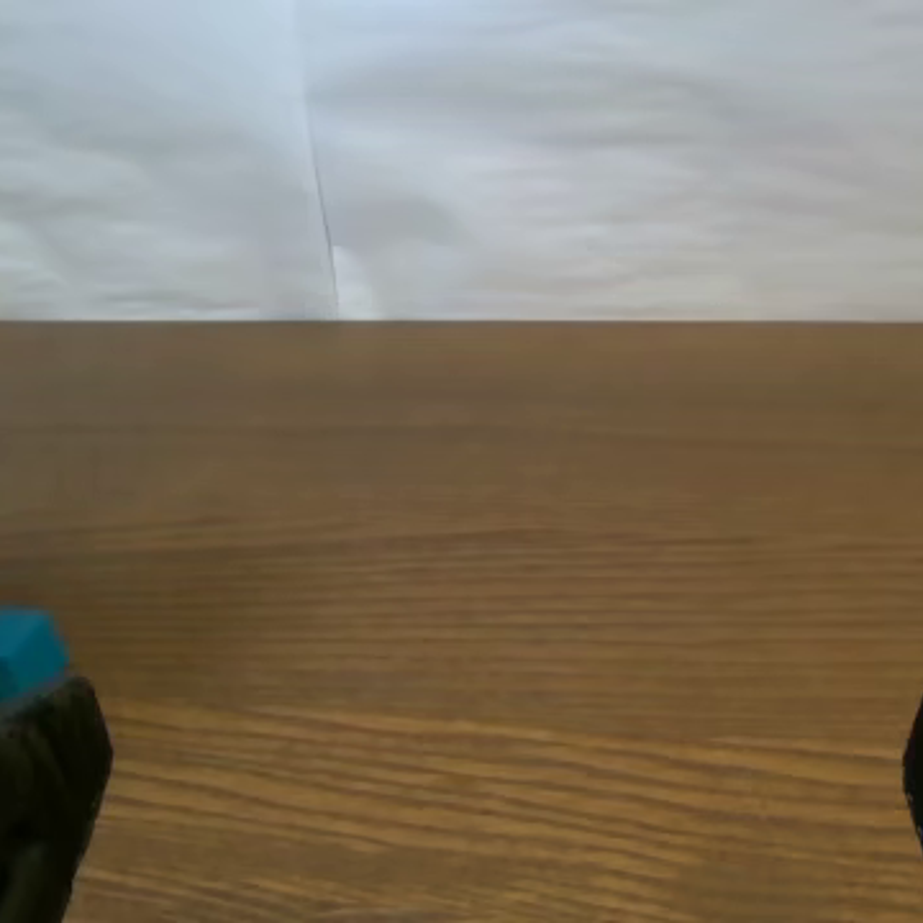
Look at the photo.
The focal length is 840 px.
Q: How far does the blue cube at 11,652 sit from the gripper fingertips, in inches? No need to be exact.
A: 12 in
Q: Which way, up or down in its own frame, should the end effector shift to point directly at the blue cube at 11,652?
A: down
